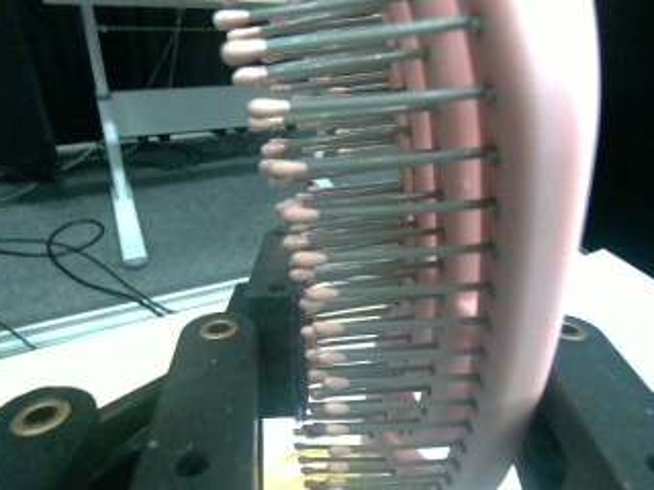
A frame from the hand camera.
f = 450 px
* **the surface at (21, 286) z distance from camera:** 121 cm
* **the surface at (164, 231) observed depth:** 146 cm
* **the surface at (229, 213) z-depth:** 157 cm
